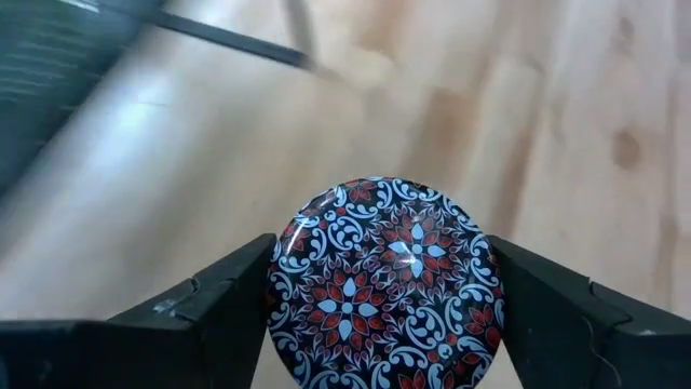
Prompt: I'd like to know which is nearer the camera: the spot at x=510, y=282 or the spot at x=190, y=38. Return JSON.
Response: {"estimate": "spot at x=510, y=282"}

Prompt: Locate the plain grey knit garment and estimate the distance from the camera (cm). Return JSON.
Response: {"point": null, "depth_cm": null}

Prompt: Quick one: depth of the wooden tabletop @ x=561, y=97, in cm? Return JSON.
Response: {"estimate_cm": 27.9}

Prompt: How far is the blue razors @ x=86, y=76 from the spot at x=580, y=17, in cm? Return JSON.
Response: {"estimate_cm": null}

